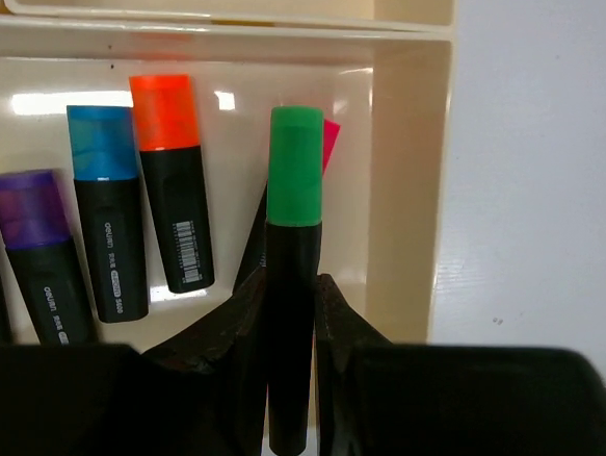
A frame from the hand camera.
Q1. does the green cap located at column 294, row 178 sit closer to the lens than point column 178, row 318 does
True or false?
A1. true

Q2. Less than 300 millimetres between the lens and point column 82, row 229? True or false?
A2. true

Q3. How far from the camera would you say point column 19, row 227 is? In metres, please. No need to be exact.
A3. The depth is 0.18 metres.

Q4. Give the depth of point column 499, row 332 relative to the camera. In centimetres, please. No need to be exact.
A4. The depth is 29 centimetres.

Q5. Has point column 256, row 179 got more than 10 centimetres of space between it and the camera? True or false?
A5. true

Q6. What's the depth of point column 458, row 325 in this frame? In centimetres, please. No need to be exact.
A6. 28 centimetres from the camera.

